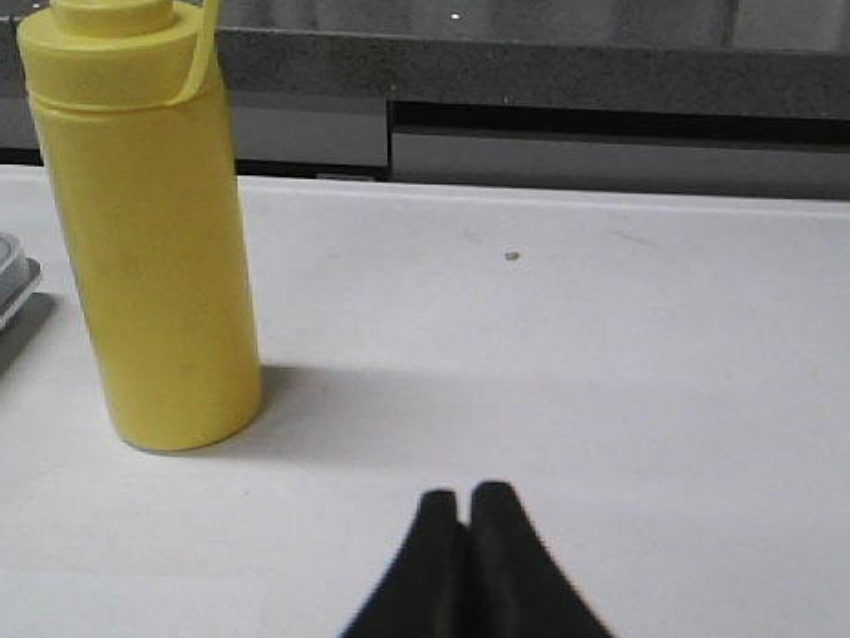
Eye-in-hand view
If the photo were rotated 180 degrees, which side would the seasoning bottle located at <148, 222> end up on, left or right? right
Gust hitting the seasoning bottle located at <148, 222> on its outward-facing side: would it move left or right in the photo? right
